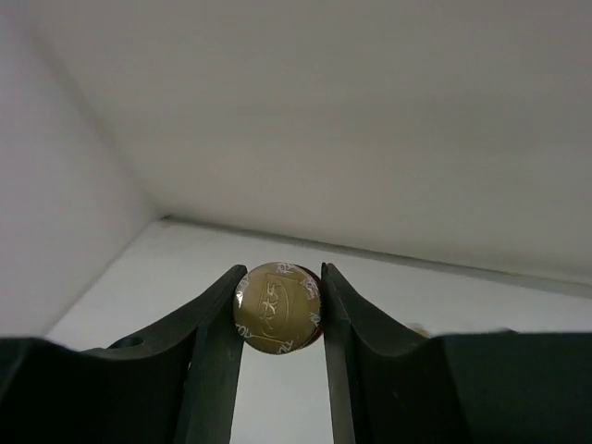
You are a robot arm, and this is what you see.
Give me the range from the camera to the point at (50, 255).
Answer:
about 71.7cm
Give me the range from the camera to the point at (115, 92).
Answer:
about 67.0cm
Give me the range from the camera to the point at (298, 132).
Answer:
about 56.1cm
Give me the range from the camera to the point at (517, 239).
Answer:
about 52.9cm
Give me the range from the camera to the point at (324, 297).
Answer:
about 12.4cm
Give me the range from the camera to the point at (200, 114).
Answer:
about 61.9cm
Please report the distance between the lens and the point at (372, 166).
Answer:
about 54.7cm
